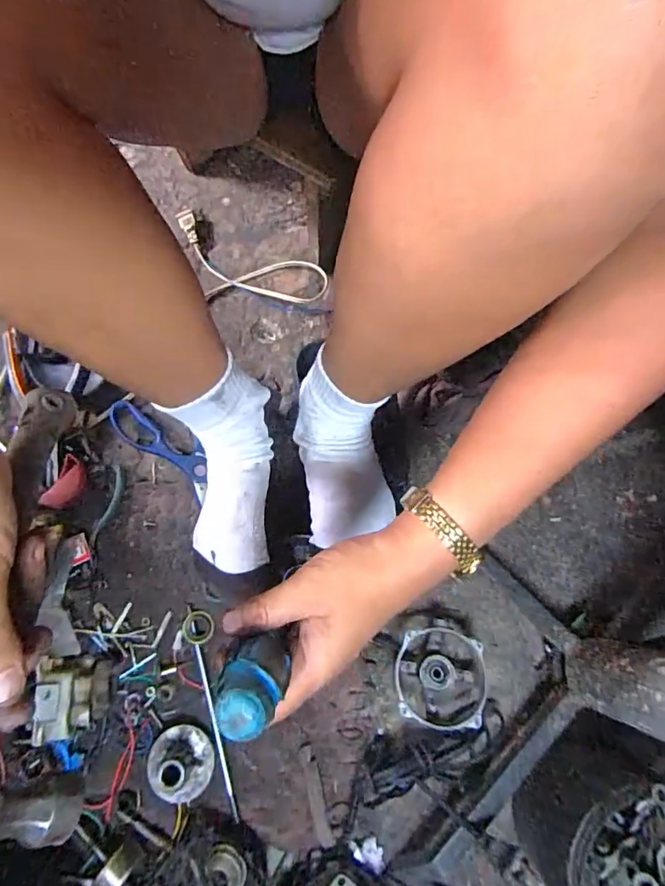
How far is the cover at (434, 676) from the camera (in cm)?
46.4
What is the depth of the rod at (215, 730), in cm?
46.2
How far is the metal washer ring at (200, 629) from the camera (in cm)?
48.8
